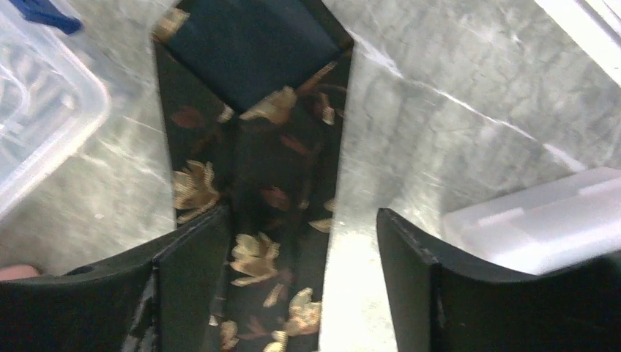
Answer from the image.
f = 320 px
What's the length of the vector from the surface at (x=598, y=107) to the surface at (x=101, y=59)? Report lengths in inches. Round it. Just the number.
9

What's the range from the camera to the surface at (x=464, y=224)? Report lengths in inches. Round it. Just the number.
5

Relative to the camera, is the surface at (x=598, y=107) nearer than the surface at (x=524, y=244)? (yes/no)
no

